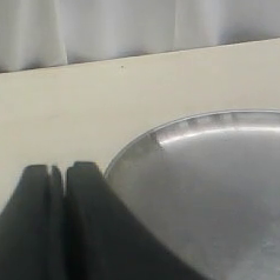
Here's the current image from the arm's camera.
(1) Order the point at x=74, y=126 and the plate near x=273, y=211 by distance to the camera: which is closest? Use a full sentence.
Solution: Of the point at x=74, y=126 and the plate near x=273, y=211, the camera is closer to the plate near x=273, y=211.
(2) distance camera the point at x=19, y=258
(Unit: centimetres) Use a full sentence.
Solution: The distance from the camera to the point at x=19, y=258 is 8.0 cm.
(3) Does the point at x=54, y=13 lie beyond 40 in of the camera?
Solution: No.
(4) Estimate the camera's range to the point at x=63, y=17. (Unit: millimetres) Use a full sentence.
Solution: The camera is separated from the point at x=63, y=17 by 657 mm.
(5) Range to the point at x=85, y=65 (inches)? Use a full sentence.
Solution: The point at x=85, y=65 has a depth from the camera of 27.1 in.
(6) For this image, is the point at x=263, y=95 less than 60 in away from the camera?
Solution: Yes.
